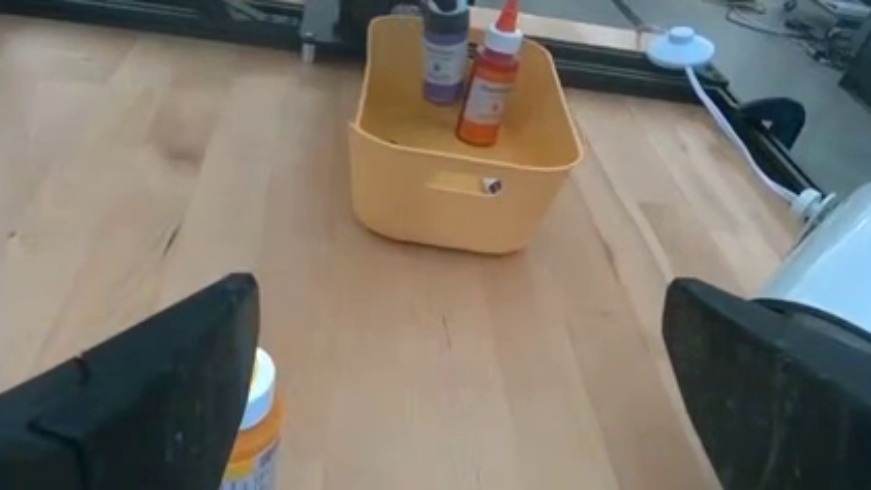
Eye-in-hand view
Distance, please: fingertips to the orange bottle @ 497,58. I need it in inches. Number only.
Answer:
15.7
